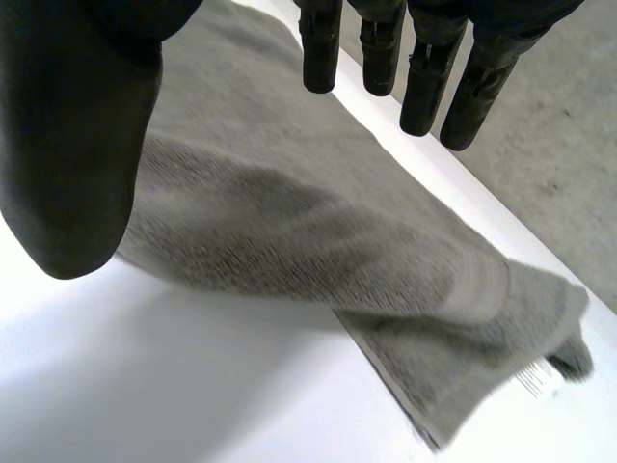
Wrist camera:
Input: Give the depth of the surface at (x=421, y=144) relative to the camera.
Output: around 65.7 centimetres
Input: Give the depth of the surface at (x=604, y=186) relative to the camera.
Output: around 58.7 centimetres
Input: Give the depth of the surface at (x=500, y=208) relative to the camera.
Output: around 65.5 centimetres
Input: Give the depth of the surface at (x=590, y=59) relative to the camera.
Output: around 57.5 centimetres
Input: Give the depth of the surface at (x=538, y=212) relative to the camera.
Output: around 64.7 centimetres
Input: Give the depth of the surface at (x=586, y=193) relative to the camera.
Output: around 60.2 centimetres
